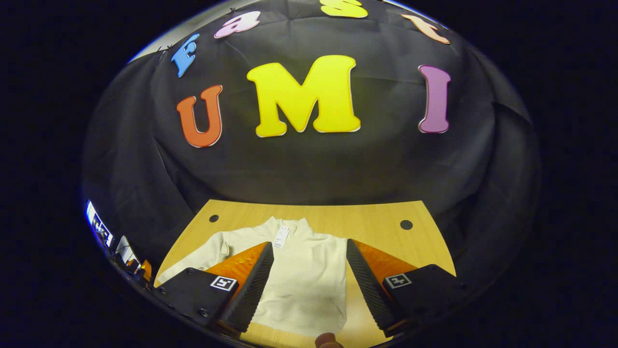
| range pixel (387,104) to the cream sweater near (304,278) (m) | 0.68 |
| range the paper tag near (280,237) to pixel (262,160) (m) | 0.34 |
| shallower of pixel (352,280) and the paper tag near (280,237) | pixel (352,280) |
